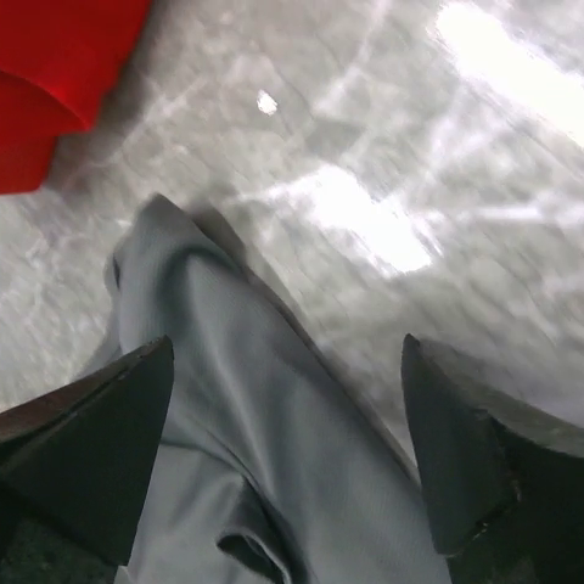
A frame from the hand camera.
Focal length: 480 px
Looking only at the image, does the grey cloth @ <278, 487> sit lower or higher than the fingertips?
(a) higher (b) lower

(b) lower

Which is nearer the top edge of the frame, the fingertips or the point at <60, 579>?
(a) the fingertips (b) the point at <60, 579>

(a) the fingertips

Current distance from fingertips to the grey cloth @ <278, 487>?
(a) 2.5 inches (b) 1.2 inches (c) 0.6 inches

(a) 2.5 inches

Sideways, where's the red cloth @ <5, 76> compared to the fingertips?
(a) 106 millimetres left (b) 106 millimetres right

(a) 106 millimetres left

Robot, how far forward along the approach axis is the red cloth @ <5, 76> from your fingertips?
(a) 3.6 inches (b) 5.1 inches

(a) 3.6 inches

